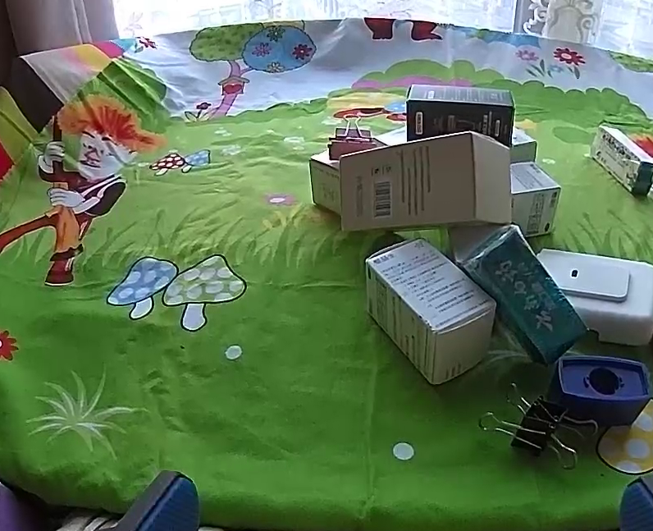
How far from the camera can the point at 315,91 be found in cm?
60.2

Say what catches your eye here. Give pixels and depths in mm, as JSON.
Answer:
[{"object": "large tan carton", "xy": [424, 181], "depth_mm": 284}, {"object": "white box", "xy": [431, 310], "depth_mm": 244}, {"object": "green cartoon cloth", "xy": [221, 386], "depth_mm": 268}, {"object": "teal box", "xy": [525, 294], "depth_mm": 239}]

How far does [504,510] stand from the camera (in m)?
0.194

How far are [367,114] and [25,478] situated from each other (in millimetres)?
466

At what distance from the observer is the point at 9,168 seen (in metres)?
0.417

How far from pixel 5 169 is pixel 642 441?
1.799 feet

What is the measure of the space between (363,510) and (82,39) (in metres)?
0.633

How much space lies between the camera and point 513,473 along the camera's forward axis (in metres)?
0.211

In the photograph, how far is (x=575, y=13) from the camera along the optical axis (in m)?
0.595

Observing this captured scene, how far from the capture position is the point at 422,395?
9.94 inches

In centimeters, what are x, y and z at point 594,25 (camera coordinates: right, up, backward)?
(36.7, 36.5, -60.1)

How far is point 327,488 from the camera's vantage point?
21.4cm

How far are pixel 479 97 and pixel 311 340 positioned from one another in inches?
9.08

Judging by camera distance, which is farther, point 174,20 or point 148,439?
point 174,20

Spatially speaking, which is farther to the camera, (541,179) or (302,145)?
(302,145)

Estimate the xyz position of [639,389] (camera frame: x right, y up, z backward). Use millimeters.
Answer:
(155, -60, -212)

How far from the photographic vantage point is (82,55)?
52.1cm

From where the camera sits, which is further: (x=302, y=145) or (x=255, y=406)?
(x=302, y=145)
